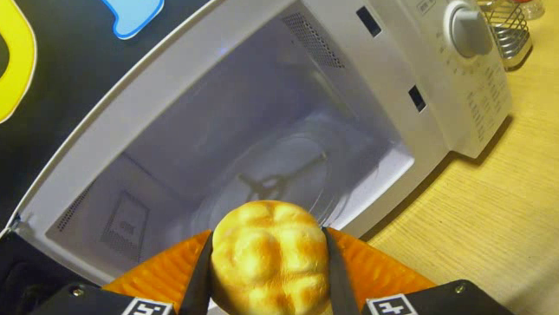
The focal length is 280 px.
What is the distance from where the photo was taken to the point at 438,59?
0.145 meters

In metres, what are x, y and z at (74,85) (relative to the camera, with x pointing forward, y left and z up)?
(0.394, 0.365, 0.133)

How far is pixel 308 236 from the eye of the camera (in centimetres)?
12.2

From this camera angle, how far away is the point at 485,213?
0.579 ft

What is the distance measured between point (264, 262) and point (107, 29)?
1.594ft

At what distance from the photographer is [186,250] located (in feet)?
0.405

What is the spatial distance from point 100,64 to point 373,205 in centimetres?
47.6

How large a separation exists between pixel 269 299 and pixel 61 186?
13.5 cm

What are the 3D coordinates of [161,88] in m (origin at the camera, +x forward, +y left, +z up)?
(0.126, 0.058, 0.038)

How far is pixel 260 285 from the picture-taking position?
0.106 m

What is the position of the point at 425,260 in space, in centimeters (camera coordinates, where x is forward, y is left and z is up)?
(18.7, -11.2, -9.6)

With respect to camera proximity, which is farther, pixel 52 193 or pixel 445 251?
pixel 445 251

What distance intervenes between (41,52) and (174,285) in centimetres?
54.3

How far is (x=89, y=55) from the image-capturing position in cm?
38.0

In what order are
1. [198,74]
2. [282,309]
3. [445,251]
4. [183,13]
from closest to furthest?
[282,309]
[198,74]
[445,251]
[183,13]

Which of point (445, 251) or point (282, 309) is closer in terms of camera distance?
point (282, 309)

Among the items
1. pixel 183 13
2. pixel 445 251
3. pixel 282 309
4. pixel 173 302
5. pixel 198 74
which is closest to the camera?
pixel 173 302

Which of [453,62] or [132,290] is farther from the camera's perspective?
[453,62]

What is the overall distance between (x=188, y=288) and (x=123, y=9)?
489mm

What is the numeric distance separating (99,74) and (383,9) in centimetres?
46.4

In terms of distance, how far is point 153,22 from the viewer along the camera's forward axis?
15.22 inches

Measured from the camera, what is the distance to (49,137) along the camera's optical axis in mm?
411

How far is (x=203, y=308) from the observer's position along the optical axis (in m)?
0.095
